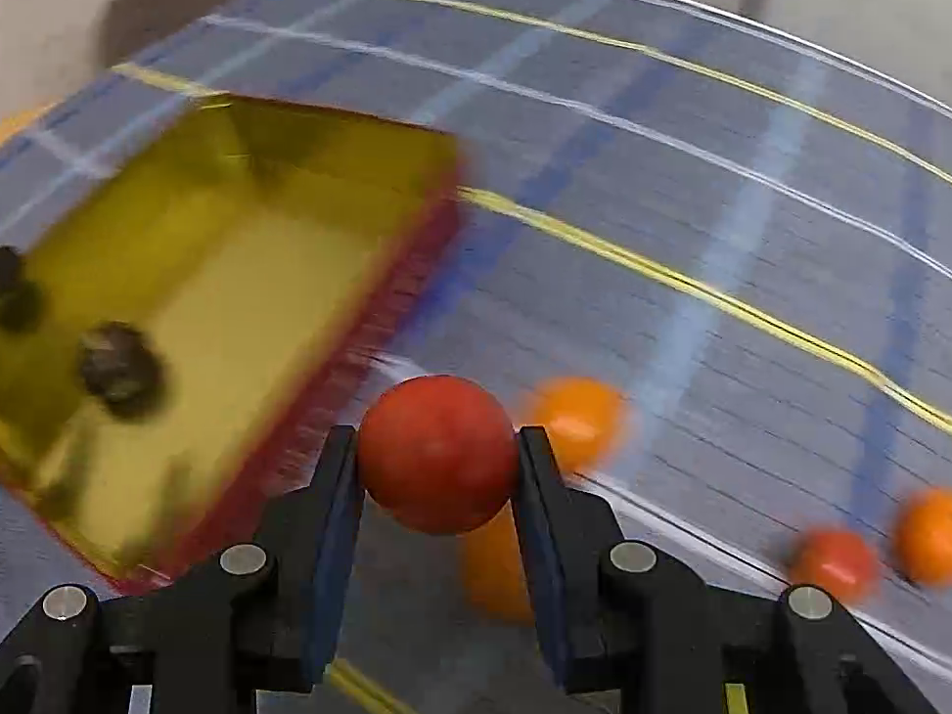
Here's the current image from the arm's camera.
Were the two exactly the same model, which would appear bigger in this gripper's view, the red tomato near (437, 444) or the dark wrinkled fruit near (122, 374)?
The red tomato.

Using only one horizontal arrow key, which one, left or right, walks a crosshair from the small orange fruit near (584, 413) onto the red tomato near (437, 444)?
Left.

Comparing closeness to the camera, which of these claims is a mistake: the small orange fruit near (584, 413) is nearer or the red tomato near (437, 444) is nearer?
The small orange fruit is nearer.

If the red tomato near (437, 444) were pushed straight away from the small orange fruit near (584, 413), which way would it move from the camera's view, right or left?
Left.

